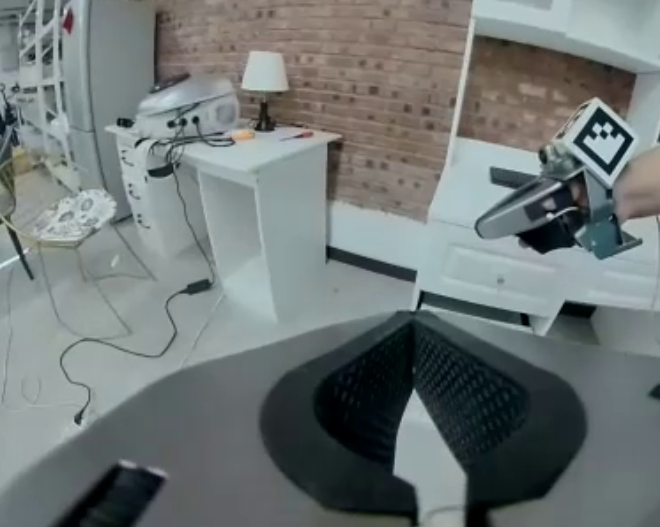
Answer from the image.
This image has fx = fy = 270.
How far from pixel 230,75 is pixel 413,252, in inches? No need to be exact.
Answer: About 57 inches
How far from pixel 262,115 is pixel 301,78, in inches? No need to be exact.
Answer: About 11 inches
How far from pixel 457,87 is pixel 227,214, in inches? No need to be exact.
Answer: About 45 inches
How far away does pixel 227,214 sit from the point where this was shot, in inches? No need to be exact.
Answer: About 47 inches
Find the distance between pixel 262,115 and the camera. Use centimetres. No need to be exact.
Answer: About 115 centimetres
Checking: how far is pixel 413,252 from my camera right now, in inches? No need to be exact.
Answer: About 55 inches
